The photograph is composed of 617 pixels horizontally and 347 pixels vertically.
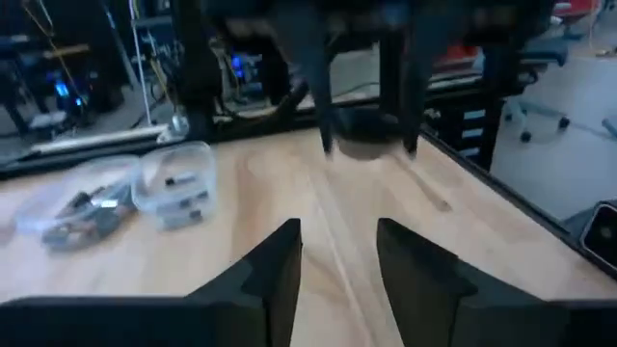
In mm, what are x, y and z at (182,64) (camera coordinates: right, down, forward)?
(-202, -176, 488)

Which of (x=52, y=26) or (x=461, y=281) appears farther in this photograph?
(x=52, y=26)

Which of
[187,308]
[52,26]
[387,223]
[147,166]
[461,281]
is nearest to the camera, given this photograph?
[187,308]

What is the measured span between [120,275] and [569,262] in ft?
1.316

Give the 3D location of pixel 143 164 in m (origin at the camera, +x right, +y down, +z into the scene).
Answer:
(-0.280, -0.019, 0.517)

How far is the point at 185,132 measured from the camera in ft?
1.907

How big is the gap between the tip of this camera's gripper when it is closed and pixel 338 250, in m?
0.197

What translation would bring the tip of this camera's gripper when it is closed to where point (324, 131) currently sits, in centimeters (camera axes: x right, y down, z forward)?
(-0.3, -4.4, 6.6)

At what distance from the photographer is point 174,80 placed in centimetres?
51.6

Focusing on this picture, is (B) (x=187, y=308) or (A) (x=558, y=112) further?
(A) (x=558, y=112)

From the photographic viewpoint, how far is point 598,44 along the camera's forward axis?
11.179 ft

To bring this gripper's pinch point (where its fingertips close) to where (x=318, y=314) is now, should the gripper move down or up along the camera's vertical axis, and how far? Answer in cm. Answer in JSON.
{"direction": "down", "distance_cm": 8.7}

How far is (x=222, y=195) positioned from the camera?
1.354 ft

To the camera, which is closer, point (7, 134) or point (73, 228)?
point (73, 228)

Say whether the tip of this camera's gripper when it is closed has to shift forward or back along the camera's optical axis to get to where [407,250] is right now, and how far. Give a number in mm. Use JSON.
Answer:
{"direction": "back", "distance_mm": 29}

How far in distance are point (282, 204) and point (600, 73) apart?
4140mm

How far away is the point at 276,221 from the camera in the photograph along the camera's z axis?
0.350m

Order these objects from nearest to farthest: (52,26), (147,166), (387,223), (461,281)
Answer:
(461,281) → (387,223) → (147,166) → (52,26)

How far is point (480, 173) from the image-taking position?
389mm

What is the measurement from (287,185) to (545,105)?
9.857ft

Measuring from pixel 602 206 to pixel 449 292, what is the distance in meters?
0.269

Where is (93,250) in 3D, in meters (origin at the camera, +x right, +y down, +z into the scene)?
(-0.240, 0.082, 0.341)

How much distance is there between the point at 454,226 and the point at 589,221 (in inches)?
4.05

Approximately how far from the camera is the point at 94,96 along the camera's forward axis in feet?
11.758

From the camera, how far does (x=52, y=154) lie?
584 mm

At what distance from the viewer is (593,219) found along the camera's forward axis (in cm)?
24.6

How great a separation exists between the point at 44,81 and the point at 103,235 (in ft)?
13.308
